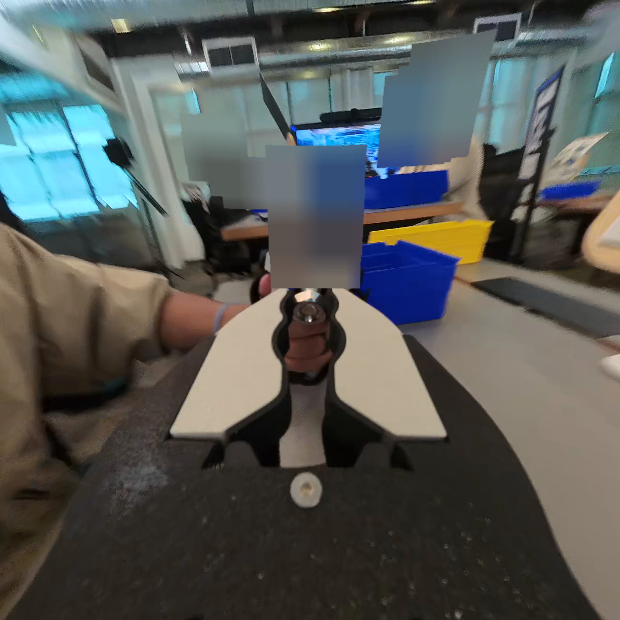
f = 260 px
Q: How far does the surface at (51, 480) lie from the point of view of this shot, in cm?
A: ~29.9 centimetres
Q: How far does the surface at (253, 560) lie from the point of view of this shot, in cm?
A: ~4.1 centimetres
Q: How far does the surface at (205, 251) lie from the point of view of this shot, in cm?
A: ~238.0 centimetres
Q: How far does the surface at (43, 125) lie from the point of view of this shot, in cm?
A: ~350.0 centimetres
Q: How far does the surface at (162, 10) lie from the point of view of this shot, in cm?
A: ~242.8 centimetres
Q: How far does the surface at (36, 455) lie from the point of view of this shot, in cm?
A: ~28.3 centimetres
